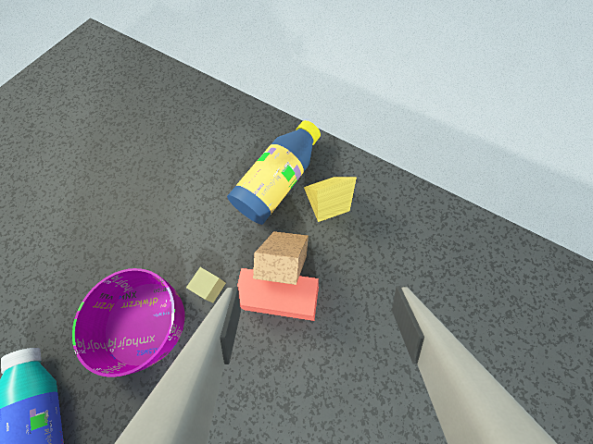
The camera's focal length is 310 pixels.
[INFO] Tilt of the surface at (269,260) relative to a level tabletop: 36°
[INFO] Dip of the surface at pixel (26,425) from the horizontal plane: 41°
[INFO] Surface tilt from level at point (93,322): 80°
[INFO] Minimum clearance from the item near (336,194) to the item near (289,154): 13 mm
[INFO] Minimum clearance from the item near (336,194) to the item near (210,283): 130 mm
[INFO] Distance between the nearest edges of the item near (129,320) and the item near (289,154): 112 mm
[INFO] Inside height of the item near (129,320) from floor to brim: 38 mm
